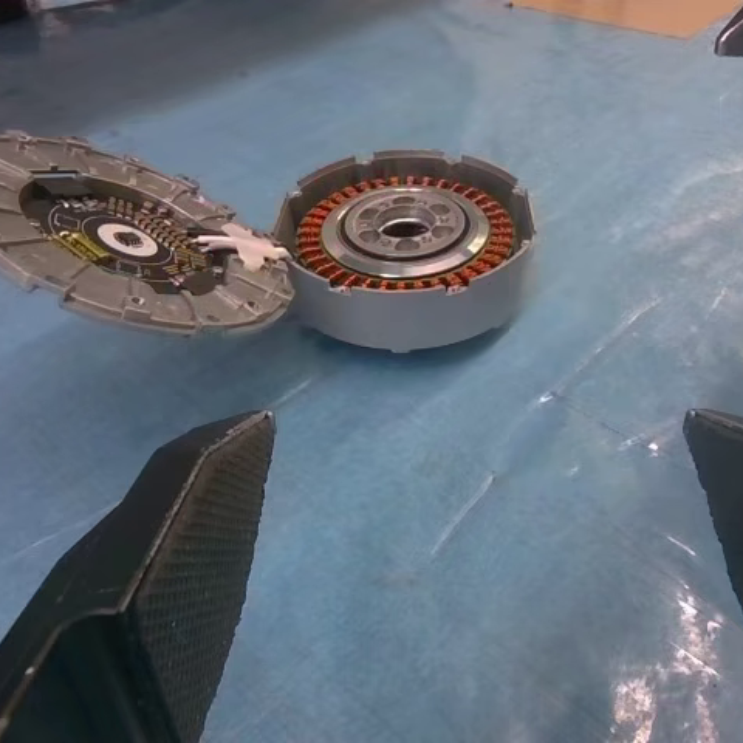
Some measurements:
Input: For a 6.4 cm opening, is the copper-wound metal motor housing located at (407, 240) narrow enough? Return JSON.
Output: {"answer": false}
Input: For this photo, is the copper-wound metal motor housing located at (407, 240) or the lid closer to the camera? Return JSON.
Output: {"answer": "lid"}
